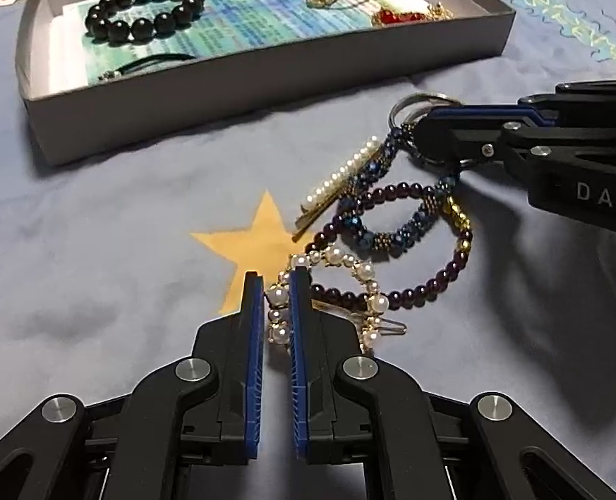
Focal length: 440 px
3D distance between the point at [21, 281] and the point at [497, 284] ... 17.6 centimetres.
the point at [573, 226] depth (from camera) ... 17.9 centimetres.
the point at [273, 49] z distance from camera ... 17.4 centimetres.
